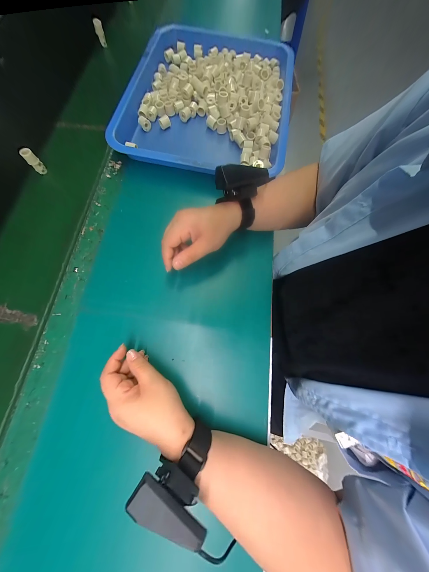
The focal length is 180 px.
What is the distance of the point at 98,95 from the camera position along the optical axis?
703 mm

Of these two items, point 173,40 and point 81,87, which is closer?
point 173,40

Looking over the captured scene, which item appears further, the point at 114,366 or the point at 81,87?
the point at 81,87

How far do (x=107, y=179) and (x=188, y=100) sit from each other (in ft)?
0.811

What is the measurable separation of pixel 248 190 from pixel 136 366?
0.898ft

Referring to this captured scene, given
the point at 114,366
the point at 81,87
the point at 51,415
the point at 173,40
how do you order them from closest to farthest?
the point at 114,366
the point at 51,415
the point at 173,40
the point at 81,87

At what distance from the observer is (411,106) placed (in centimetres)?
15.8

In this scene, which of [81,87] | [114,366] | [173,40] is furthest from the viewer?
[81,87]

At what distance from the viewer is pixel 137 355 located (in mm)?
240

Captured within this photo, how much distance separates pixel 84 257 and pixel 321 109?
2485 mm

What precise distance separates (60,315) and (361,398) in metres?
0.405

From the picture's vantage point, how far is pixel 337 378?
0.628ft

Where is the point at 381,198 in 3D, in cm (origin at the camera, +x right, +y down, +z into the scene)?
(15.9, -8.3, 17.2)

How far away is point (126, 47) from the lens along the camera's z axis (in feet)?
2.242

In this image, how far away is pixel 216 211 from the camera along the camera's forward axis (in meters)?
0.253

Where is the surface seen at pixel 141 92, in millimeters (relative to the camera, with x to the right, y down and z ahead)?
(-159, -423, 396)

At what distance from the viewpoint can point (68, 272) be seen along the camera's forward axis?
1.006ft

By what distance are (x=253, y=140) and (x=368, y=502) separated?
563 mm

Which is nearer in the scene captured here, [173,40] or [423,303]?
[423,303]

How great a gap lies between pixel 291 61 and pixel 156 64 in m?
0.359

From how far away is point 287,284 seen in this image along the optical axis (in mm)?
275

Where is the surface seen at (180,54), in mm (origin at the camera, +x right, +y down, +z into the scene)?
(-86, -589, 460)

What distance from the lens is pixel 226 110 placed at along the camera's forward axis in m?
0.382
